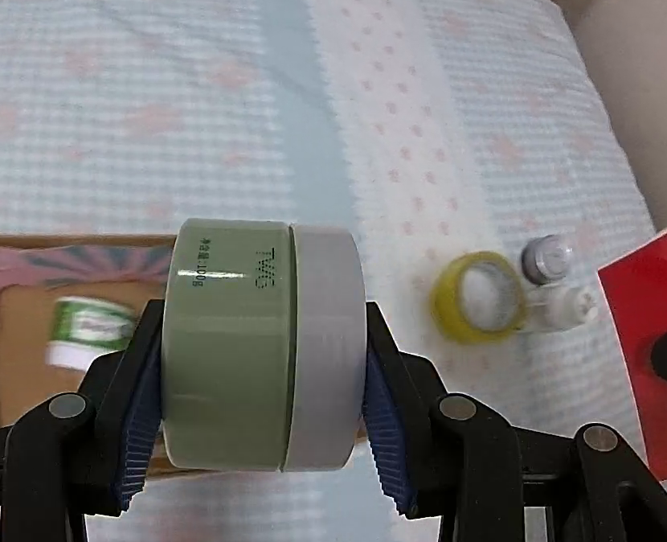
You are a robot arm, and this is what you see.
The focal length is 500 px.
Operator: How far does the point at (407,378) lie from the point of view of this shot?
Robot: 92 mm
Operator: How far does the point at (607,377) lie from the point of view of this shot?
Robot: 543 mm
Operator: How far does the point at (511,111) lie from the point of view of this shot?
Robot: 625 mm
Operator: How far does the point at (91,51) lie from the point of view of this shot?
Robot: 469 mm
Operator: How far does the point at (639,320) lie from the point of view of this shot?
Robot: 201 mm
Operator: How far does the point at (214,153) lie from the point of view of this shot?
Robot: 480 mm
